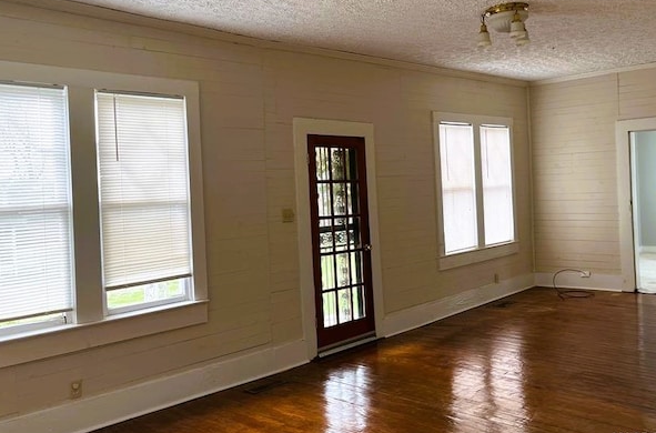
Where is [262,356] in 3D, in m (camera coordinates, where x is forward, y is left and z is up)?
(4.67, 0.53, -1.14)

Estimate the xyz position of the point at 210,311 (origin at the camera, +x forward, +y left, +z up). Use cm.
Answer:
(433, 88, -71)

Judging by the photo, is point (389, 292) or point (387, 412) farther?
point (389, 292)

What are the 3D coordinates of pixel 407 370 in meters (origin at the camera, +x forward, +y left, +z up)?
(4.64, -0.64, -1.24)

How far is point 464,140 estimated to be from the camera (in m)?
6.89

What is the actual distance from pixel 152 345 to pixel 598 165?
6076 millimetres

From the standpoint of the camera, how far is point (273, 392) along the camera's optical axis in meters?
4.27

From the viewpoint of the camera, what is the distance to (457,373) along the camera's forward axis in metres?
4.50

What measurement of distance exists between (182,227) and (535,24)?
3280mm

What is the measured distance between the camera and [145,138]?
397 cm

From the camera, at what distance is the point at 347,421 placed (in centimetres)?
365

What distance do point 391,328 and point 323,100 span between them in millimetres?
2352

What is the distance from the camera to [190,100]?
13.8ft

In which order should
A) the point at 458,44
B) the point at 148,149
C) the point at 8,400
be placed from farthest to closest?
the point at 458,44 > the point at 148,149 > the point at 8,400

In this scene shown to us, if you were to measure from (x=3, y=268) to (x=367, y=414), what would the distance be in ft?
7.85

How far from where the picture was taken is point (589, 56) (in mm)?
6235

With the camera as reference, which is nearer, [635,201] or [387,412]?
[387,412]

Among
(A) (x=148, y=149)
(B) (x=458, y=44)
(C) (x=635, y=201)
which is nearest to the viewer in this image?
(A) (x=148, y=149)

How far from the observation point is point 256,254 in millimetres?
4676

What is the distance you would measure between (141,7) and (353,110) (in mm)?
2320

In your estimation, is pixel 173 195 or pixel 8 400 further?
pixel 173 195

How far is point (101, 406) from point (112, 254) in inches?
38.6

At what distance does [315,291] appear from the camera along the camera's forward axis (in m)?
5.12
